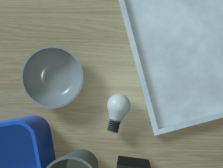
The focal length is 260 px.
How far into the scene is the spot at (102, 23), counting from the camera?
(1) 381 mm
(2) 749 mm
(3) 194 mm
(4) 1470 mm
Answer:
1
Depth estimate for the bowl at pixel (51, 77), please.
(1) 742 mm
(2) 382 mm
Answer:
2
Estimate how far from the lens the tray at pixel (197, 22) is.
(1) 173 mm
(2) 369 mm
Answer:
2
